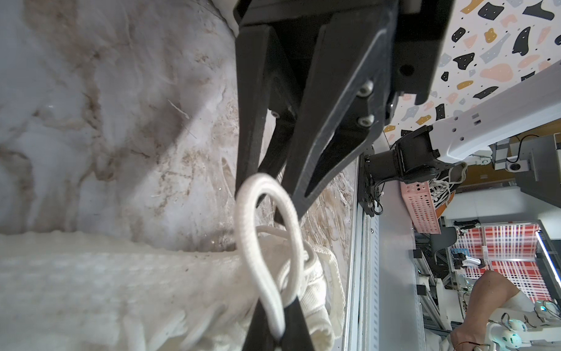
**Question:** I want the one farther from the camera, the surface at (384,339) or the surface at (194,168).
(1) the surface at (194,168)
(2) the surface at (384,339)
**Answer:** 2

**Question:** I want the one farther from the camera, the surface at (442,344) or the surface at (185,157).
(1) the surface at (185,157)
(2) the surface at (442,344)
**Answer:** 2

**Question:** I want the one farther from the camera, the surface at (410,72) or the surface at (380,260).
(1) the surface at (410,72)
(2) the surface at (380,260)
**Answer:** 2

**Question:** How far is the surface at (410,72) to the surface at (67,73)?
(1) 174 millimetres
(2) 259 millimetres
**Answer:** 1

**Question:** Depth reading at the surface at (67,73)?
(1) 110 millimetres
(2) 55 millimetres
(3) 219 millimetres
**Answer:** 1

